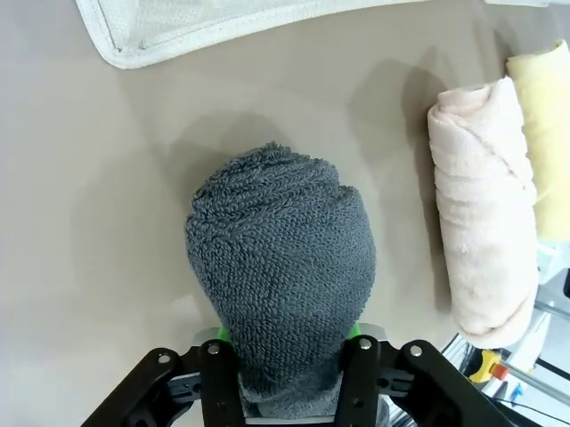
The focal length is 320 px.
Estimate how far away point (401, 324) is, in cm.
23.8
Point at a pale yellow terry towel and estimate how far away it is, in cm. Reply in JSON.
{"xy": [541, 75], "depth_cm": 21.0}
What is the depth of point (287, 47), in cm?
15.2
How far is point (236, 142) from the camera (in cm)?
15.2
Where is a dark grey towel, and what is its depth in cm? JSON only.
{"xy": [281, 253], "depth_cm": 10.0}
